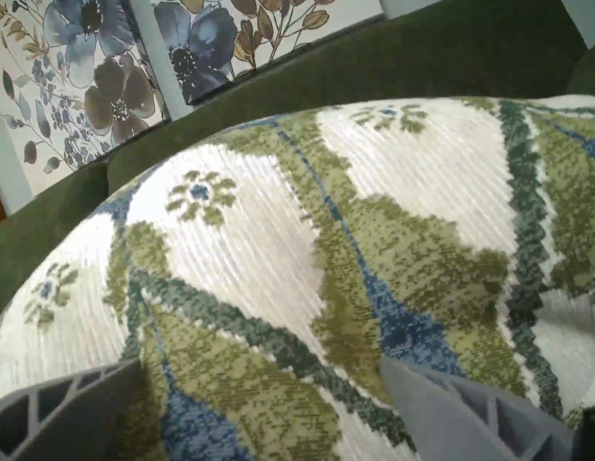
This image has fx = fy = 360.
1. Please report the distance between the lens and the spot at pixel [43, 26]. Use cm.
116.2 centimetres.
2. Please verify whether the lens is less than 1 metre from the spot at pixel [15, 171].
No.
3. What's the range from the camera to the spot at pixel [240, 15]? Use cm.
97.1 centimetres.
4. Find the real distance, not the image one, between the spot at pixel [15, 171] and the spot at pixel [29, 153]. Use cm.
21.3 centimetres.
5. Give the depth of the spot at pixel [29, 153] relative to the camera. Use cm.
134.3 centimetres.
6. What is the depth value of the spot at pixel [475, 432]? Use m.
0.069 metres.
